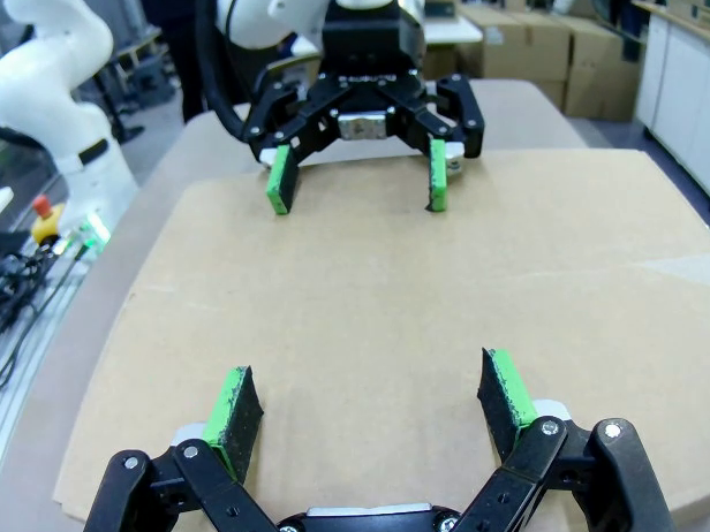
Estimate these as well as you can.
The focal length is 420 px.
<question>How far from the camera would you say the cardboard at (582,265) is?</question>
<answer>17.4 cm.</answer>
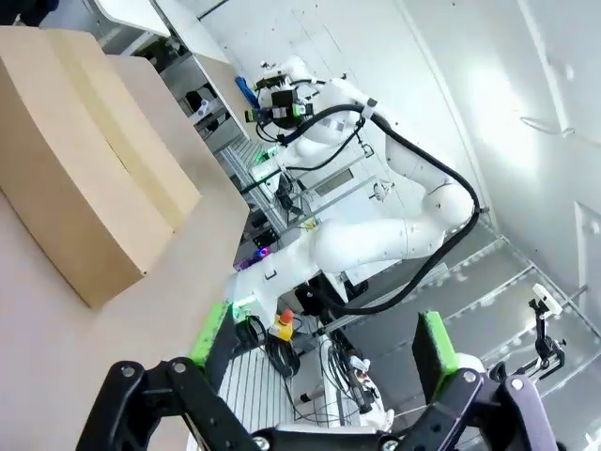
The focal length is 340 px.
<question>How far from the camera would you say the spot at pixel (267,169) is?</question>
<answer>188.9 cm.</answer>
